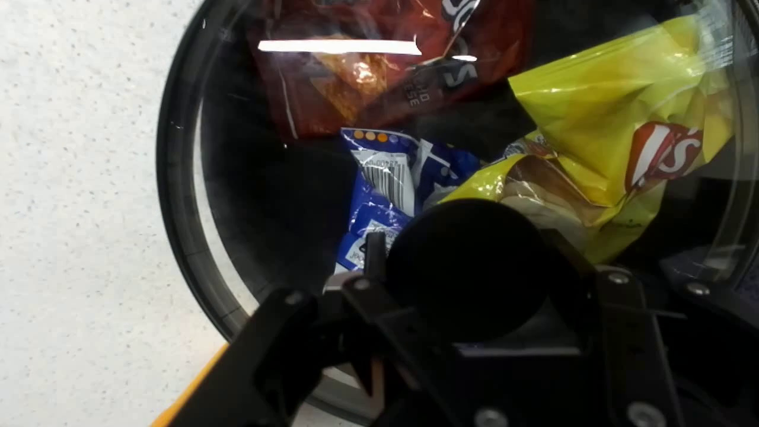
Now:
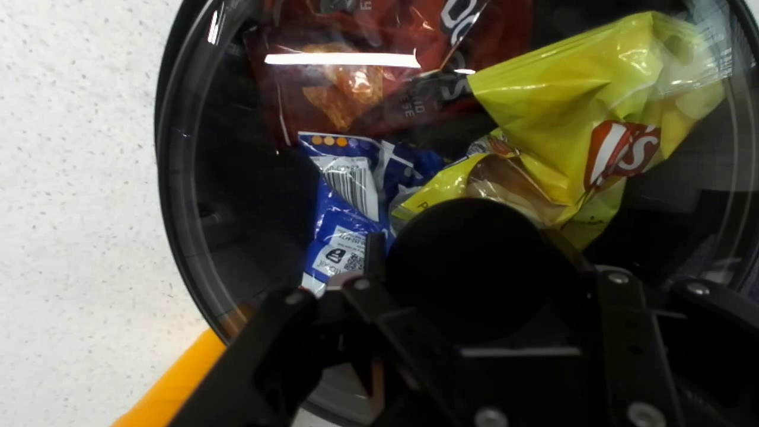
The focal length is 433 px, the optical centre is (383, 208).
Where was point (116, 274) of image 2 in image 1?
[154, 271]
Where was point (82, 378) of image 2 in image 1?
[120, 372]
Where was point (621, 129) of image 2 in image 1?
[664, 130]
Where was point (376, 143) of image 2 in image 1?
[415, 140]
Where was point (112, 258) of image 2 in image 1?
[151, 256]
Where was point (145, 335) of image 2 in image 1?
[181, 331]
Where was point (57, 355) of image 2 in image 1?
[96, 349]
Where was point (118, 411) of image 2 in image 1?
[153, 404]
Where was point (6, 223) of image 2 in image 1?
[50, 221]
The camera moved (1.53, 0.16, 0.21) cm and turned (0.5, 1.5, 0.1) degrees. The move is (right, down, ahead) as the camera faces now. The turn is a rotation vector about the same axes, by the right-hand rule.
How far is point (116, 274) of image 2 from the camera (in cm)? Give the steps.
Same point in image 1: (154, 271)
Lens distortion: small
Without the rotation = (154, 271) rotated by (-0.5, -1.5, -0.1) degrees = (139, 276)
Shift in x = 139 - 116 = 23 px
Pixels from centre = 139 - 383 = -244 px
Depth = (focal length * move right - pixels from centre * move ahead) / shift = (433 * 1.53 - (-244) * 0.21) / 23 = (662.49 - (-51.24)) / 23 = 713.73 / 23 = 31.0 cm
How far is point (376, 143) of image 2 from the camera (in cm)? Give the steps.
Same point in image 1: (415, 140)
Lens distortion: small
Without the rotation = (415, 140) rotated by (-0.5, -1.5, -0.1) degrees = (403, 144)
Shift in x = 403 - 376 = 27 px
Pixels from centre = 403 - 383 = 20 px
Depth = (focal length * move right - pixels from centre * move ahead) / shift = (433 * 1.53 - 20 * 0.21) / 27 = (662.49 - 4.2) / 27 = 658.29 / 27 = 24.4 cm
